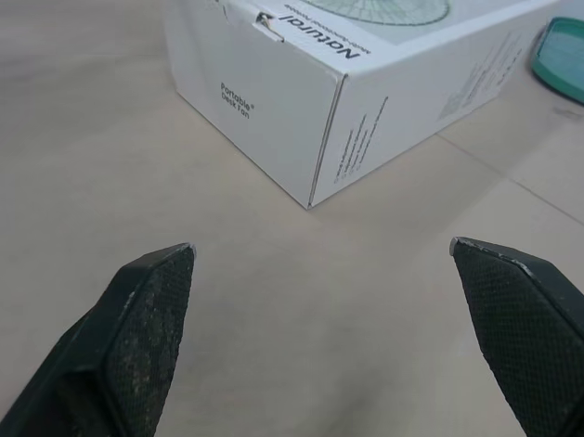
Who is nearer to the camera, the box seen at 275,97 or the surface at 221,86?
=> the box seen at 275,97
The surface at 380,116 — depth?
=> 19.9 cm
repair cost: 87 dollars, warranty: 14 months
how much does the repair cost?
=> the repair costs 87 dollars.
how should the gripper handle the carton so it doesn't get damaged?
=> grip it gently so it isn't crushed
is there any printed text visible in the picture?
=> yes, there is
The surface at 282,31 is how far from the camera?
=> 17.7 cm
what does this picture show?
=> a white portable desk fan box sits on a pale tiled surface, with a teal object partly in view at the right and two dark gripper fingers in the foreground.
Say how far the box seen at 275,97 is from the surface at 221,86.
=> 4.8 cm
